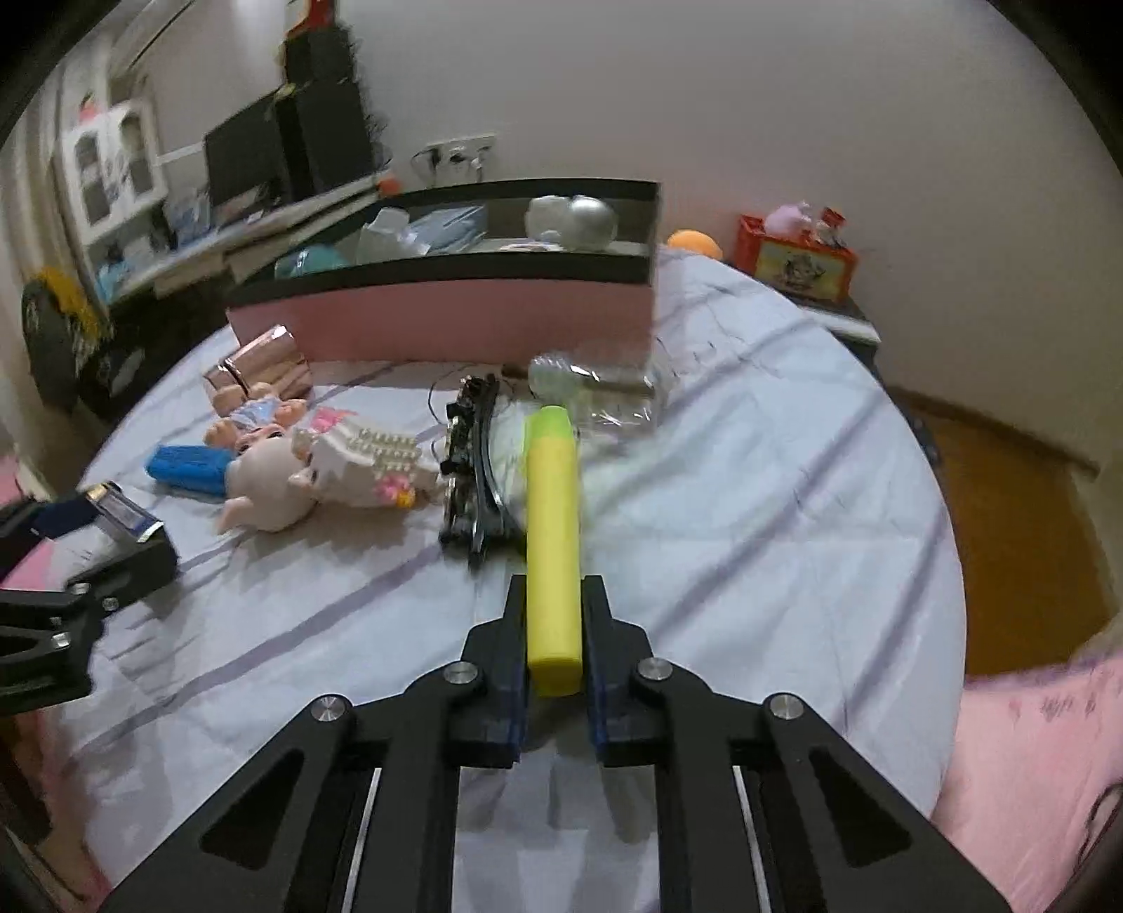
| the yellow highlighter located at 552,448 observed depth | 0.13 metres |
